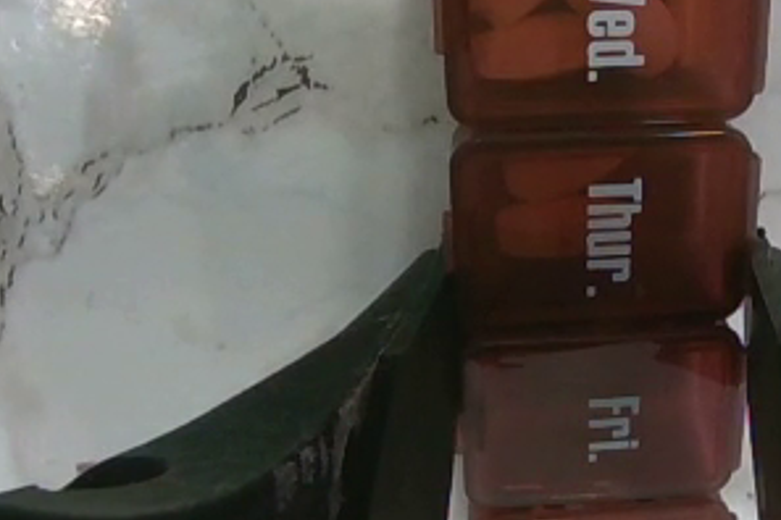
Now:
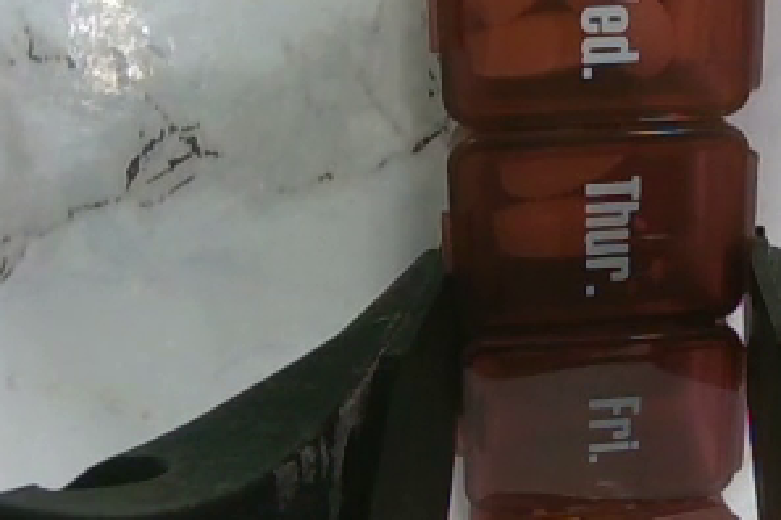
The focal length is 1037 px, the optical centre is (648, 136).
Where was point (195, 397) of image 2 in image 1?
[272, 332]
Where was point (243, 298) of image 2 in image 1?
[333, 235]
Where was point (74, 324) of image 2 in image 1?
[161, 247]
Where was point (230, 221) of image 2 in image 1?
[330, 156]
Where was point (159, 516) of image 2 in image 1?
on the gripper
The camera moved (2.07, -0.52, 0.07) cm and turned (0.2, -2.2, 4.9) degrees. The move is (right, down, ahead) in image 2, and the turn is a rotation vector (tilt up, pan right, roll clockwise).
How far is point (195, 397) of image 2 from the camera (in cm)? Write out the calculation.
Match in image 1: (272, 332)
Lens distortion: small
Corrected for the turn = (272, 332) rotated by (-0.2, 2.2, -4.9) degrees = (334, 363)
Disparity in x = 334 - 195 = 139 px
Pixels from centre = 334 - 648 = -314 px
Depth = (focal length * move right - pixels from centre * move ahead) / disparity = (1037 * 2.07 - (-314) * 0.07) / 139 = (2146.59 - (-21.98)) / 139 = 2168.57 / 139 = 15.6 cm
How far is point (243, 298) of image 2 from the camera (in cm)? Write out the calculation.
Match in image 1: (333, 235)
Lens distortion: small
Corrected for the turn = (333, 235) rotated by (-0.2, 2.2, -4.9) degrees = (385, 262)
Disparity in x = 385 - 243 = 142 px
Pixels from centre = 385 - 648 = -263 px
Depth = (focal length * move right - pixels from centre * move ahead) / disparity = (1037 * 2.07 - (-263) * 0.07) / 142 = (2146.59 - (-18.41)) / 142 = 2165 / 142 = 15.2 cm
